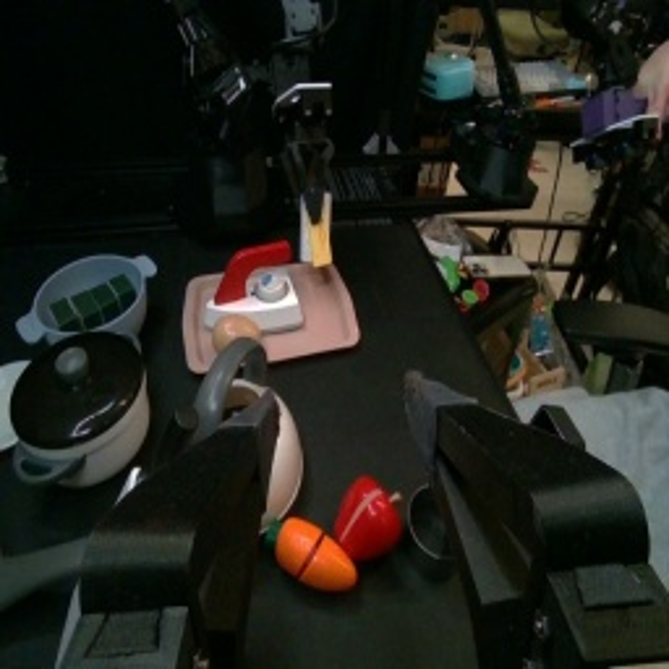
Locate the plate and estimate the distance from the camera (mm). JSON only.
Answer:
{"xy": [314, 325], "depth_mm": 545}

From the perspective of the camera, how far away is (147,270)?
52.8cm

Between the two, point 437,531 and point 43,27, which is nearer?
point 437,531

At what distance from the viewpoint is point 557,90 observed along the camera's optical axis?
984 mm

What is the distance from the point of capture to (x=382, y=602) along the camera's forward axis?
0.347 meters

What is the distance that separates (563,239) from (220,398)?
1.607m

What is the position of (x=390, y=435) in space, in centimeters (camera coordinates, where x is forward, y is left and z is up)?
(45.0, -6.1, -8.0)

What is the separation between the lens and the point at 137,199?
728 mm

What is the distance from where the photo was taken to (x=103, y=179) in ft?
2.497

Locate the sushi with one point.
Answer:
(320, 241)

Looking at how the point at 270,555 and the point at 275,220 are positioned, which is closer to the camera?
the point at 270,555

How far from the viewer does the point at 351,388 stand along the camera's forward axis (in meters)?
0.489

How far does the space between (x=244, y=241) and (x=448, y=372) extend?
1.169 ft

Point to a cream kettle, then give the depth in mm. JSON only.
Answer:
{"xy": [286, 453], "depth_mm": 373}

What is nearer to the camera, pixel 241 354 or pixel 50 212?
pixel 241 354

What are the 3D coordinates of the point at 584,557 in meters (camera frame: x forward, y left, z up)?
(0.071, -0.044, -0.029)

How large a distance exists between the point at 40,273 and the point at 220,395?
1.540 ft

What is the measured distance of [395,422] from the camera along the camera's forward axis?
463 millimetres

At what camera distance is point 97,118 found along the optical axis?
2.439 feet

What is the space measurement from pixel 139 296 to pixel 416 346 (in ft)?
1.137
